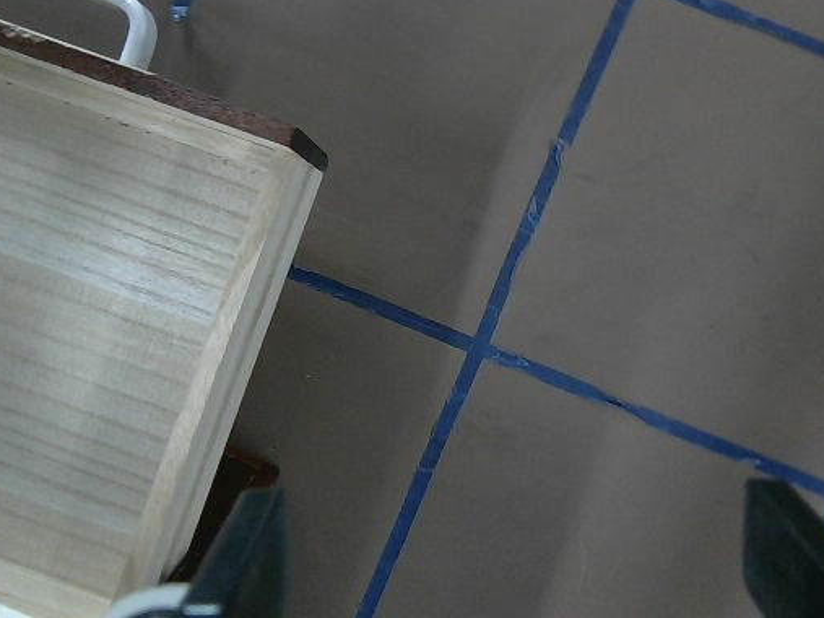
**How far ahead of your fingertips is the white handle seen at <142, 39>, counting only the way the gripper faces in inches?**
Approx. 7.1 inches.

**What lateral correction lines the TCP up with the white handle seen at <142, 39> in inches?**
5.9 inches to the left.

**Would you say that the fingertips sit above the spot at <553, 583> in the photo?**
Yes.

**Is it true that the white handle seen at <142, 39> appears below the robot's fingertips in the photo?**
No.

